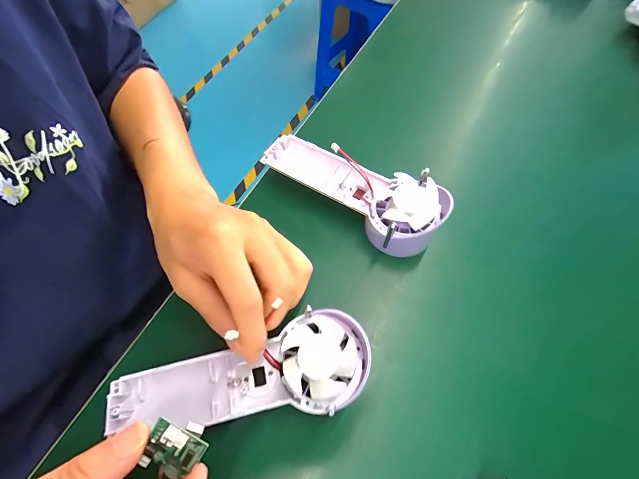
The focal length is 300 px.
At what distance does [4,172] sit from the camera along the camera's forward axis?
7.97 inches

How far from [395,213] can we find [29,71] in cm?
26.3

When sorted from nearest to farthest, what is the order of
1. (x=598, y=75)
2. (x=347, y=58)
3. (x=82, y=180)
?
(x=82, y=180)
(x=598, y=75)
(x=347, y=58)

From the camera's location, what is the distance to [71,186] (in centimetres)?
22.3

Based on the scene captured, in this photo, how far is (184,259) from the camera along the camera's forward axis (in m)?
0.196

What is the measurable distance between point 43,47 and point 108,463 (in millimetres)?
254

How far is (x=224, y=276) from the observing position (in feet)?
0.580

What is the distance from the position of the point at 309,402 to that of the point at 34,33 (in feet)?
0.974

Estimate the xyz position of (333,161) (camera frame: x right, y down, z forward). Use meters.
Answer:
(0.013, -0.075, 0.291)

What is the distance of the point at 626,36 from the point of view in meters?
0.419

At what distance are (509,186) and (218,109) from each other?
2.019m

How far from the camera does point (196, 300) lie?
0.203 meters

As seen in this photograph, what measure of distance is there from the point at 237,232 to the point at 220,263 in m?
0.023

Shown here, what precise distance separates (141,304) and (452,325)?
0.463m

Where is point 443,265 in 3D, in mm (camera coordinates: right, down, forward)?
(228, 48, 558)

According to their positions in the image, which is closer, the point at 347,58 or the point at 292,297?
the point at 292,297

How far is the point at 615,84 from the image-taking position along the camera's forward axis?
0.401m

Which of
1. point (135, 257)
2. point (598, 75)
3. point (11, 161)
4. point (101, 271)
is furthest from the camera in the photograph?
point (598, 75)

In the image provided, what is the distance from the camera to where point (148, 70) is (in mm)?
324

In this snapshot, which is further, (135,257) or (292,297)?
(135,257)

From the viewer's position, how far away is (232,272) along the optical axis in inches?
6.90

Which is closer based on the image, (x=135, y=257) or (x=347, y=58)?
(x=135, y=257)

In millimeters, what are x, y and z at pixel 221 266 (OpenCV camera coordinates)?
(-57, 16, 178)
